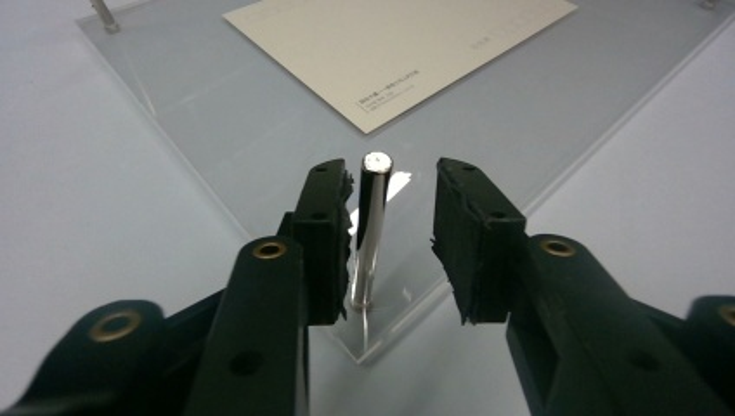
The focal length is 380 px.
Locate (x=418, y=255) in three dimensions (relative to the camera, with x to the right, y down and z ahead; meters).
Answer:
(0.019, 0.018, 0.141)

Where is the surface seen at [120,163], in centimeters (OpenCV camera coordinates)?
(-10.9, -2.0, 16.4)

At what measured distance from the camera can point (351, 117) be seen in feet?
0.600

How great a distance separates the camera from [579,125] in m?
0.183

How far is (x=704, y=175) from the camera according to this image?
166 mm

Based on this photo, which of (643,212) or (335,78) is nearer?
(643,212)

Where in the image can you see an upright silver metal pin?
(371,227)

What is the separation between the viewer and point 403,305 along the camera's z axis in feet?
0.425

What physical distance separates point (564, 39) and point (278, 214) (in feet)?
0.671

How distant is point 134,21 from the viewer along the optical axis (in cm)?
23.1

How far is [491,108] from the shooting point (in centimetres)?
18.9

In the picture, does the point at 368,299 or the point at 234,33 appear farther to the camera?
the point at 234,33

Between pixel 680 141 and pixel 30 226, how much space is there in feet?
0.937

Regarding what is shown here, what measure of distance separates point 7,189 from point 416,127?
177mm

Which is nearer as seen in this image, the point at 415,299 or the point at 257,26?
the point at 415,299

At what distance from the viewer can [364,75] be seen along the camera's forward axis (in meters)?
0.202

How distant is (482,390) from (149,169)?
0.157 m

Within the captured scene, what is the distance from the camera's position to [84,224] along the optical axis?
0.146 meters
